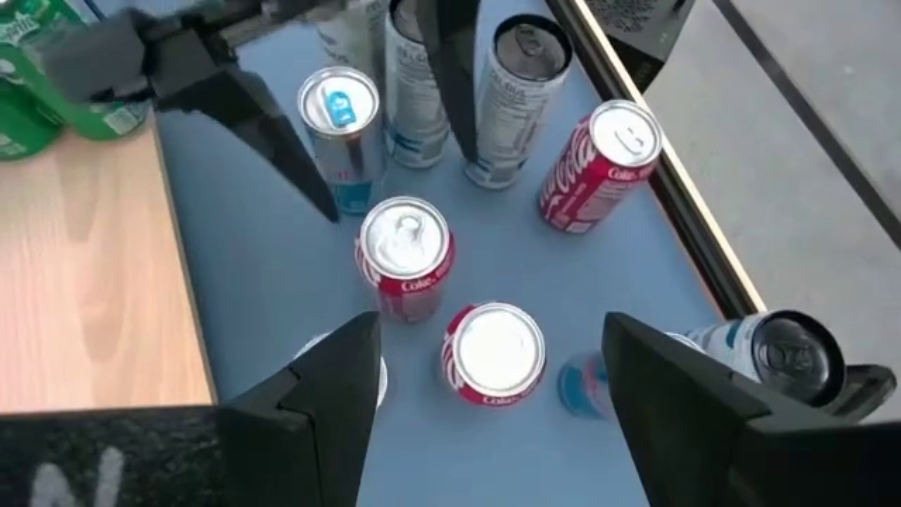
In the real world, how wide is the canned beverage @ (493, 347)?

6.2 cm

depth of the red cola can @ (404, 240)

28.1 cm

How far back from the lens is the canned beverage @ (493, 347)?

26.6 cm

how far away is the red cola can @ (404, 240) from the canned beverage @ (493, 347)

8.4 cm

